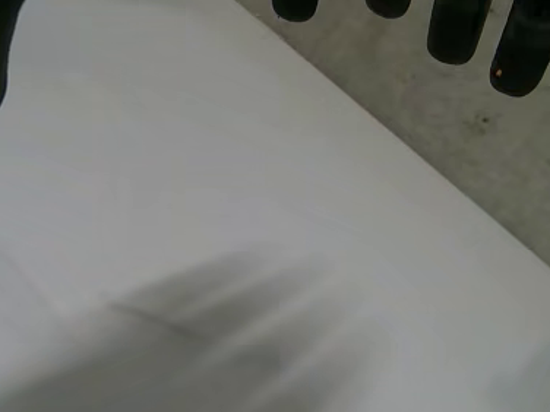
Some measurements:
1. How far is the point at (106, 357) from me, looking through this camera? [centimeters]
21.0
2. What's the depth to the point at (457, 387)? [centimeters]
32.2
3. How far apart are the point at (505, 195) and the point at (144, 336) in real space, point to point? [centimeters]
52.4
4. between the point at (264, 189) and the point at (505, 195) which is further from camera
point at (505, 195)
